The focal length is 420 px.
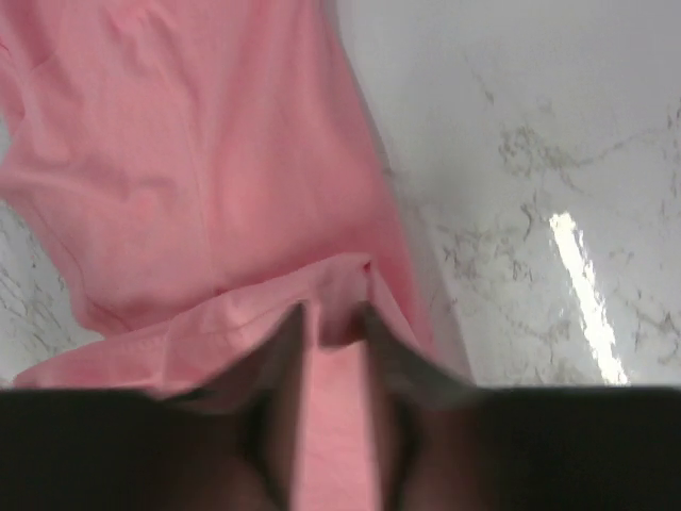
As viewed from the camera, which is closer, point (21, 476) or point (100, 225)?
point (21, 476)

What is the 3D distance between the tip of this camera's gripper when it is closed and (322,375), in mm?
71

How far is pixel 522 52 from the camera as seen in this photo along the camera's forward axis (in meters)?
0.155

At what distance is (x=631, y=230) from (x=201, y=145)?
0.190 metres

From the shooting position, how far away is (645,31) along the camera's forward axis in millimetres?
141

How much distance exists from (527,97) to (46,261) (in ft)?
0.995

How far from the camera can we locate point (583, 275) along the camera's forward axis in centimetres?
16.8

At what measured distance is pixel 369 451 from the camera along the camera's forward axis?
0.220 m

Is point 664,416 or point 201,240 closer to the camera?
point 664,416

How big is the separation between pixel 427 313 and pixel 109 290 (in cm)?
18.6

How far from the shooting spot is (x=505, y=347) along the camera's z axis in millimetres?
186

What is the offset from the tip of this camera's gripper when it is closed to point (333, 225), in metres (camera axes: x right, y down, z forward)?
(0.000, -0.035, 0.042)

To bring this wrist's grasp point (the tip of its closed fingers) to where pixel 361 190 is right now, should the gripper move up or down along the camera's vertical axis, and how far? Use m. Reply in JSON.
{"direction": "up", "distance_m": 0.050}

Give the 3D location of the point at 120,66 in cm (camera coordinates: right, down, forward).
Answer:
(-11.3, -9.8, 21.3)

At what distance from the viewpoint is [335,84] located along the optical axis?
0.179 m

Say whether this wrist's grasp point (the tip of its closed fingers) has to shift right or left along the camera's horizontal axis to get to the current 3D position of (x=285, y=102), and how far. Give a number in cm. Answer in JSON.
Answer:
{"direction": "left", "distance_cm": 2.2}

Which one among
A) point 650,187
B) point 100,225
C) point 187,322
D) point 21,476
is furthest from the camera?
point 100,225

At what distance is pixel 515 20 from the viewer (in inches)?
6.03

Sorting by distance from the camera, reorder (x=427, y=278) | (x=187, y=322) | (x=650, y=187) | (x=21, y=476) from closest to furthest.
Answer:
1. (x=21, y=476)
2. (x=650, y=187)
3. (x=427, y=278)
4. (x=187, y=322)

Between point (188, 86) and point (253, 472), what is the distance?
0.627ft

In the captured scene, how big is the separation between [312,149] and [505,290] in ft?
0.345

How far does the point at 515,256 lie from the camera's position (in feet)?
0.573

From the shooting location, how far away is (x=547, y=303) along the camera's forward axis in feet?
0.575

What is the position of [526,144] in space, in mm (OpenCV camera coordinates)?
(74, -44, 162)

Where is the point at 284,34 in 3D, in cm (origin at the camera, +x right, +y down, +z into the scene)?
(-2.3, -9.6, 17.9)

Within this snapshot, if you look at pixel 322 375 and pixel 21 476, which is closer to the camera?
pixel 21 476
